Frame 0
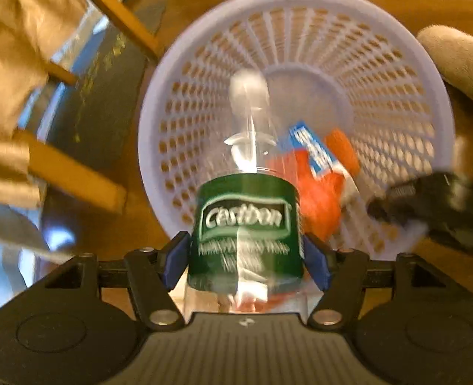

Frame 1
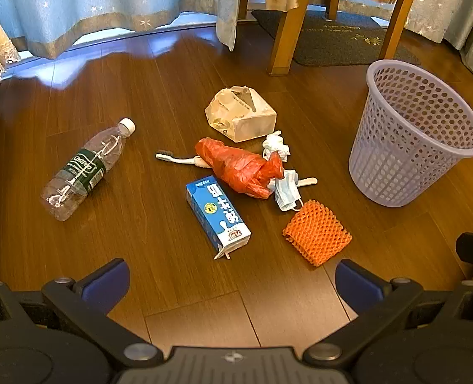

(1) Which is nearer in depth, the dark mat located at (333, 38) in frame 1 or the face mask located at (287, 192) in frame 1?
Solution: face mask
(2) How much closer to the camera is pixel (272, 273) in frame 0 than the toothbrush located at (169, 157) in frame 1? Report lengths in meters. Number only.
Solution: 0.462
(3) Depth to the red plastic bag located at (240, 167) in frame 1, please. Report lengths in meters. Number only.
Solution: 0.494
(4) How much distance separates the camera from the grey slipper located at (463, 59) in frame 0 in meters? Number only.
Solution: 0.269
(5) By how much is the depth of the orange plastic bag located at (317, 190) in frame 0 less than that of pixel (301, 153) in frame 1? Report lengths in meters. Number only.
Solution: 0.387
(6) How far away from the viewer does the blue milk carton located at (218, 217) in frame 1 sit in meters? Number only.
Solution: 0.477
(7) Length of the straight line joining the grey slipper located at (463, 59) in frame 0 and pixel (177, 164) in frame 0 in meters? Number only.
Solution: 0.413
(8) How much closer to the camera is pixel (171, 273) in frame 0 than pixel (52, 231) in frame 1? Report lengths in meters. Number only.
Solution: 0.364
